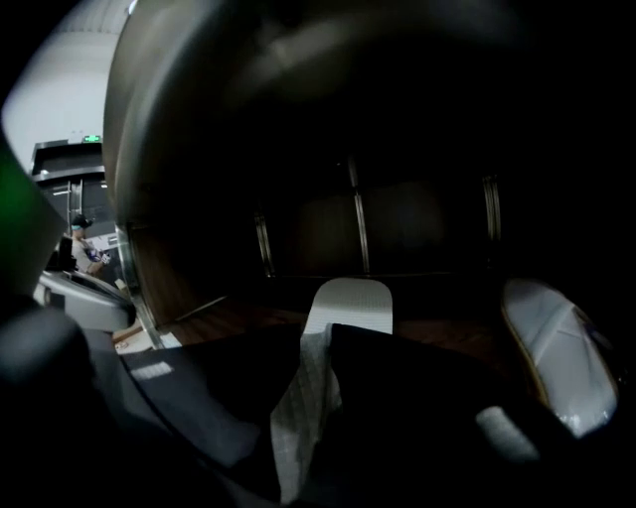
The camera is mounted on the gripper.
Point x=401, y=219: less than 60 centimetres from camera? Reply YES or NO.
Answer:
YES
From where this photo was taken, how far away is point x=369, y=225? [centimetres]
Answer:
38.0 centimetres
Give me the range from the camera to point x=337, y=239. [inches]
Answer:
16.8 inches
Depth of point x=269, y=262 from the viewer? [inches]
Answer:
22.0 inches
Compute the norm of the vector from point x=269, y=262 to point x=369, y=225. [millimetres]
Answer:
380 millimetres
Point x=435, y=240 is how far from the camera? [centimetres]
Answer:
31.3 centimetres
